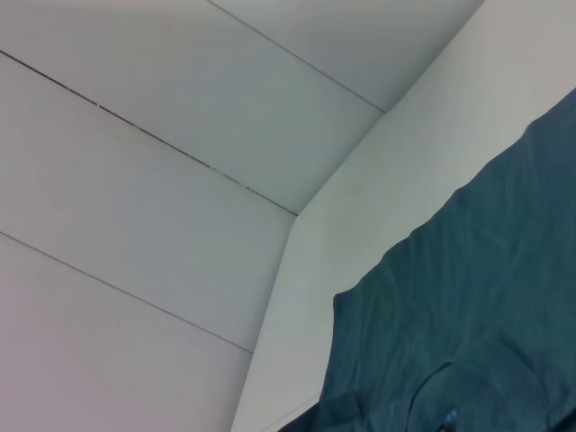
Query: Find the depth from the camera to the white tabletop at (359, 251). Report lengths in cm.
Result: Around 84.1 cm.
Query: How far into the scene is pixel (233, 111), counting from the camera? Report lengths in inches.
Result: Around 45.4 in.
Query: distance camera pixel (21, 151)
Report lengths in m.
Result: Around 1.097 m.
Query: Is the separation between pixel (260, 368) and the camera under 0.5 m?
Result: No.
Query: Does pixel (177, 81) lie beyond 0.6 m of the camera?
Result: Yes.
